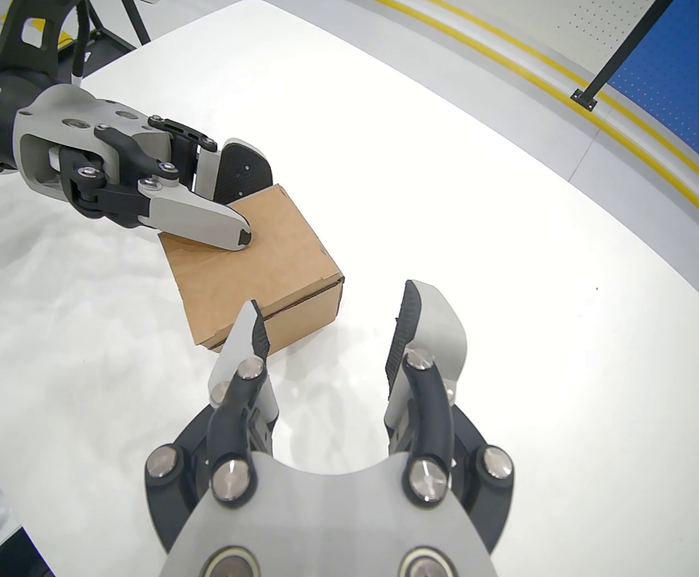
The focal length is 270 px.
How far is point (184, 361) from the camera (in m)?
0.213
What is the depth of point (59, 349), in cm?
21.1
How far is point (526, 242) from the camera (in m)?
0.266
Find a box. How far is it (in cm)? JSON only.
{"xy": [285, 269], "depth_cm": 15.1}
